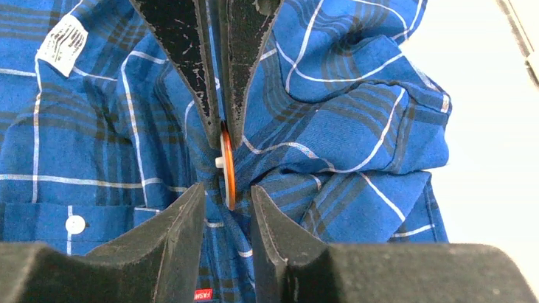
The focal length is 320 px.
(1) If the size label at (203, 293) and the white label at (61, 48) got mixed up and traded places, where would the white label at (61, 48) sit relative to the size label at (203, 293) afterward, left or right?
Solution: right
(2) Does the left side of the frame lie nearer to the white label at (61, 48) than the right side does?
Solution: yes
